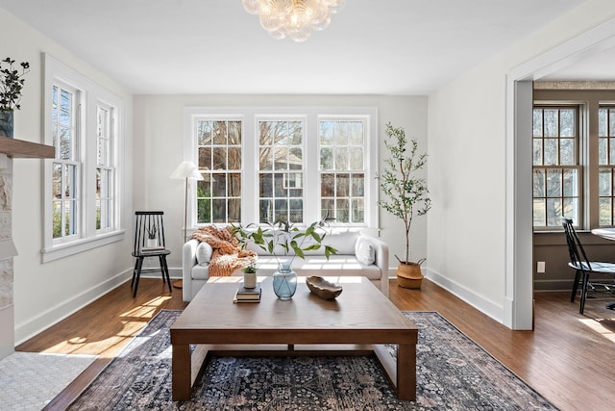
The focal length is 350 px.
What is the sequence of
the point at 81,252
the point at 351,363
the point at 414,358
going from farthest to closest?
the point at 81,252, the point at 351,363, the point at 414,358

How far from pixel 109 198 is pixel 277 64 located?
2.72m

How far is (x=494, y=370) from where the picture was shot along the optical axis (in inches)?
95.8

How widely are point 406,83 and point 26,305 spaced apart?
4658mm

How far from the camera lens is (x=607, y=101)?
14.7ft

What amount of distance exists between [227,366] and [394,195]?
350 centimetres

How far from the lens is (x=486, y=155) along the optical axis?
12.2 ft

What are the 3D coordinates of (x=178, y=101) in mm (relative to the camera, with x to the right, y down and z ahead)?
(-1847, -1483, 5051)

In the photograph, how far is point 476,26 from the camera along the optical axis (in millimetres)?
2996

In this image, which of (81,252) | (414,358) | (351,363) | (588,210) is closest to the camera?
(414,358)

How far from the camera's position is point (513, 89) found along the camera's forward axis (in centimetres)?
326

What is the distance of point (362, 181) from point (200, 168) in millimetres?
2397

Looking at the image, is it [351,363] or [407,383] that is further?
[351,363]

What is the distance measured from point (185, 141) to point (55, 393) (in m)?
3.55

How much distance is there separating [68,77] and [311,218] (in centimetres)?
327

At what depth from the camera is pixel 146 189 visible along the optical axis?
5.05 meters

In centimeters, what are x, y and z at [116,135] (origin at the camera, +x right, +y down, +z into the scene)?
(-249, -92, 462)

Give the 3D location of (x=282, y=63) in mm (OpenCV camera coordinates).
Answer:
(-264, -1531, 3805)

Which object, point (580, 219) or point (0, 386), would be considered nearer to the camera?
point (0, 386)

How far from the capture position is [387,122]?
515 cm

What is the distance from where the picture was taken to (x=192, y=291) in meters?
3.88

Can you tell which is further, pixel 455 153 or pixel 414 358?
pixel 455 153

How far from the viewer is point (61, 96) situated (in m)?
3.59
